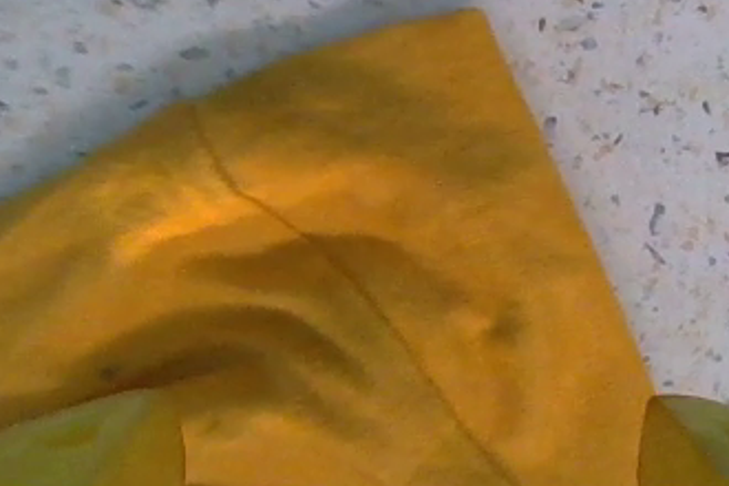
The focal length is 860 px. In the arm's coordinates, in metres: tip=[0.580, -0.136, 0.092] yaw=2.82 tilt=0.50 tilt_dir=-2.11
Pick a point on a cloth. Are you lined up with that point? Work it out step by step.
Cloth: pixel (336, 248)
Where the gripper would land: (370, 319)
Offset right in the image ≈ -0.006 m
Offset up in the image ≈ 0.013 m
Image right, in the arm's axes = (cos(yaw), sin(yaw)) = (cos(2.82), sin(2.82)) = (-0.949, 0.316)
Image up, in the arm's axes = (-sin(yaw), cos(yaw)) = (-0.316, -0.949)
Move = offset right × image right + offset up × image up = -0.006 × (-0.949, 0.316) + 0.013 × (-0.316, -0.949) = (0.002, -0.014) m
Goal = tip + move = (0.580, -0.136) + (0.002, -0.014) = (0.582, -0.150) m
Distance to move = √(0.002² + (-0.014)²) = 0.014 m
Lined up (within 0.02 m)? 0.014 < 0.02, so yes
